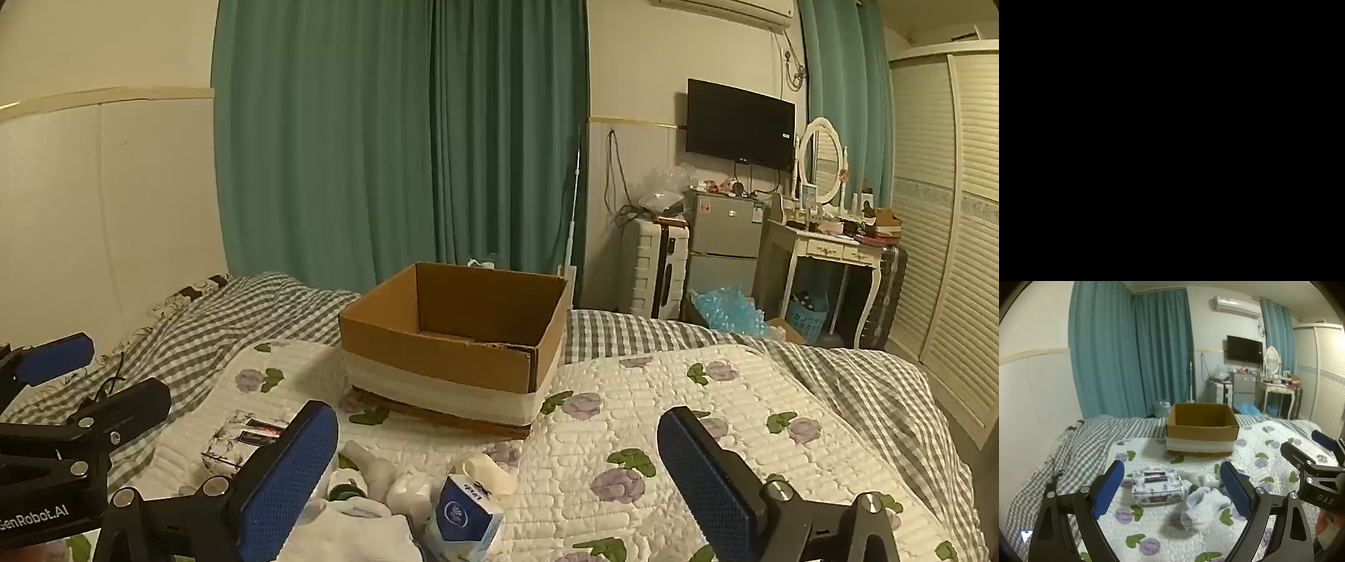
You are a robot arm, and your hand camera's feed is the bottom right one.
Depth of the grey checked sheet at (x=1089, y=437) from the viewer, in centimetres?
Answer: Seen from the camera, the grey checked sheet at (x=1089, y=437) lies at a depth of 46.5 cm.
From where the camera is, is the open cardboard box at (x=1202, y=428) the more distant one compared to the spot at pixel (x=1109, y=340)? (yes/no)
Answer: no
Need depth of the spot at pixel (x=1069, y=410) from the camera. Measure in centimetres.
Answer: The spot at pixel (x=1069, y=410) has a depth from the camera of 58.9 cm.
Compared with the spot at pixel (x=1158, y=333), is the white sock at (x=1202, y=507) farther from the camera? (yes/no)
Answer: no
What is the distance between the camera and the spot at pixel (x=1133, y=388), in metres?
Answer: Seen from the camera, the spot at pixel (x=1133, y=388) lies at a depth of 1.749 m.
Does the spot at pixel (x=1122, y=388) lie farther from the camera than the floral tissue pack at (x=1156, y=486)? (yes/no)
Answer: yes
